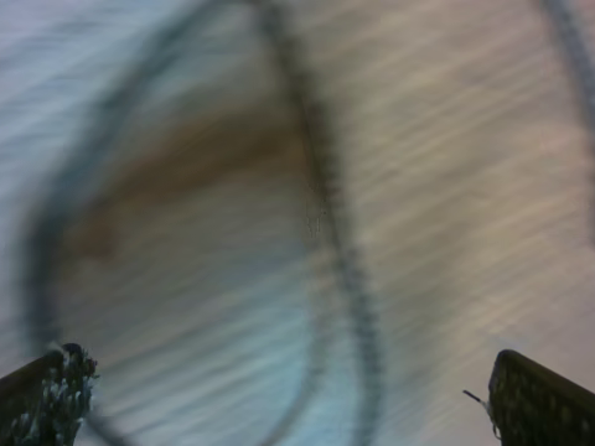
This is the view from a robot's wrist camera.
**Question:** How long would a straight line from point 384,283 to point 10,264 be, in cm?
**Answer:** 11.9 cm

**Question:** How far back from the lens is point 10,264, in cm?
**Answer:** 11.3 cm

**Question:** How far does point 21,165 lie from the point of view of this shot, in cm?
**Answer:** 10.8 cm

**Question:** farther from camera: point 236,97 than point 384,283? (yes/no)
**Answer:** No

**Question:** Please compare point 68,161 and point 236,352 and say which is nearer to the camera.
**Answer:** Point 68,161

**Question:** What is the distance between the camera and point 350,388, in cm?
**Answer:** 15.6 cm

